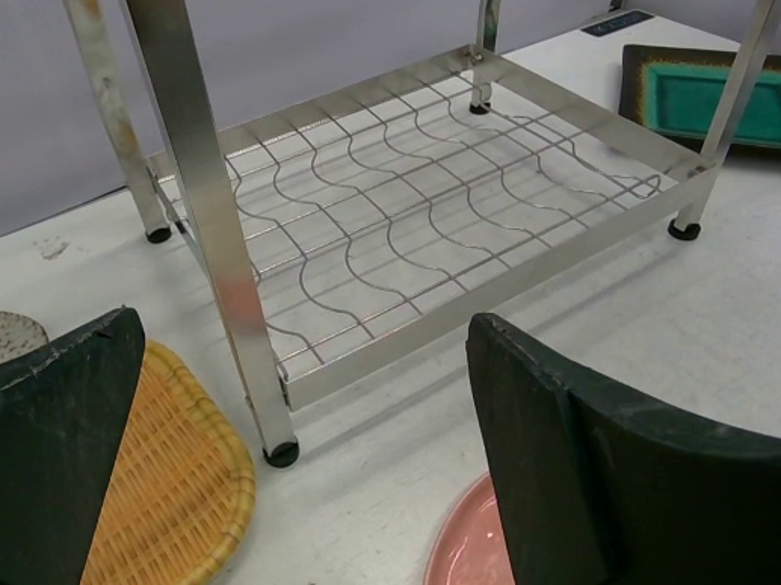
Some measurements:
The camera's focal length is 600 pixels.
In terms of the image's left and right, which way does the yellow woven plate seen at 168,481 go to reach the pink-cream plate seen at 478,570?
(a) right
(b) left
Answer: a
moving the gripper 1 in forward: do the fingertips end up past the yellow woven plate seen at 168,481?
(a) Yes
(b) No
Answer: b
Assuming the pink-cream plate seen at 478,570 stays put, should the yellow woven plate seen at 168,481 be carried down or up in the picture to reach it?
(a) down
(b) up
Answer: a
